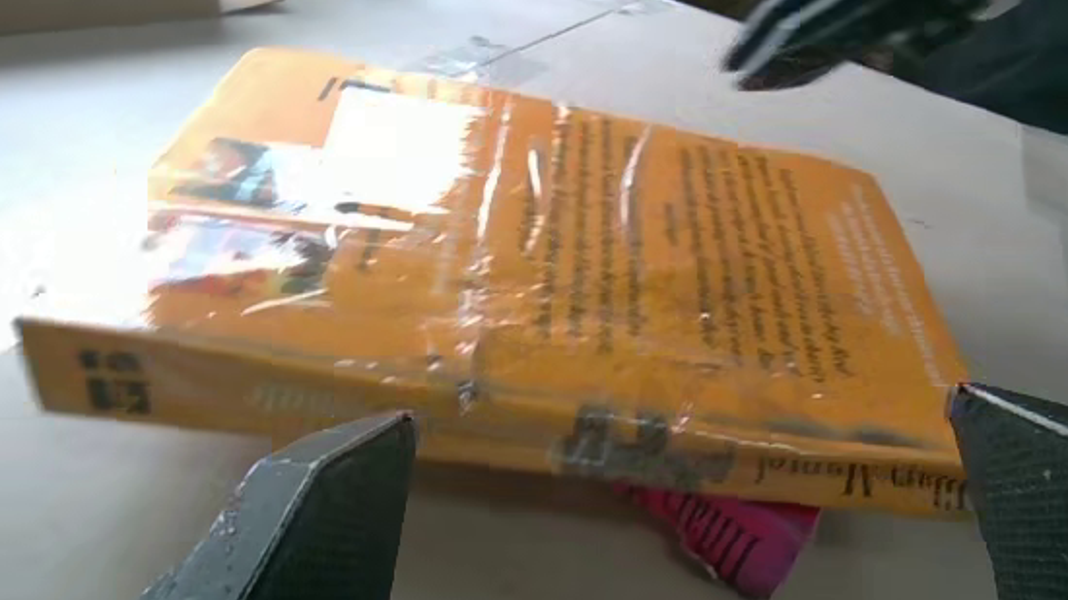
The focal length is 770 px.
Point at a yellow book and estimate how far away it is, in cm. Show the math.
Location: (595, 294)
Opposite edges: (148, 227), (947, 332)
Apparent size = sqrt((947 - 148)^2 + (332 - 227)^2) = 806 px
True size ≈ 20.8 cm
Distance = focal length * true size / apparent size = 770 * 20.8 / 806 = 19.9 cm
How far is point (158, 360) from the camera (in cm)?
15.1
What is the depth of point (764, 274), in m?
0.22
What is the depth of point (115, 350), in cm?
14.9
